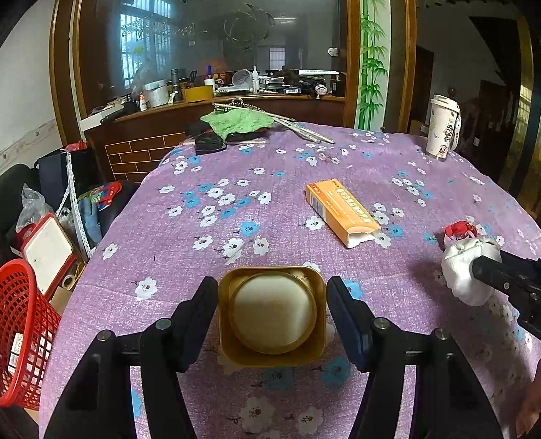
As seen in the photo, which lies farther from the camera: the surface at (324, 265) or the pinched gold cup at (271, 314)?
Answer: the surface at (324, 265)
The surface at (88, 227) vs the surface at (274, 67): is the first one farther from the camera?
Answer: nope
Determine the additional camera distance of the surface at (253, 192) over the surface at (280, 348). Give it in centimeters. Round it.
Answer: around 21 cm
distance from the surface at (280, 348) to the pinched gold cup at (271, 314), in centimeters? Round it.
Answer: around 2 cm
